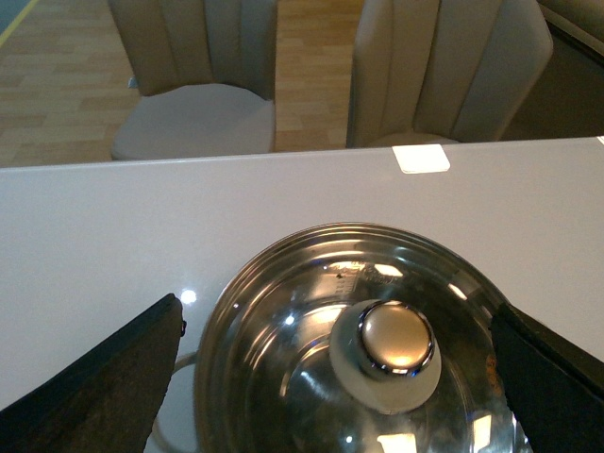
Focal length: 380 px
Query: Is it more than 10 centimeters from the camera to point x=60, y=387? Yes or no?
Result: no
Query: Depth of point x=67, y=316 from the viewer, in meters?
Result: I'd say 0.431 meters.
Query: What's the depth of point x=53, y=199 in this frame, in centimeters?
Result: It's roughly 54.4 centimeters from the lens.
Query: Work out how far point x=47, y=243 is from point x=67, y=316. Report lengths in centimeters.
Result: Estimated: 12.4 centimeters.
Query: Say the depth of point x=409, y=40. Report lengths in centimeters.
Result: Approximately 94.2 centimeters.
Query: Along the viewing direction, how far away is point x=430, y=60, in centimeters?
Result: It's roughly 100.2 centimeters from the lens.
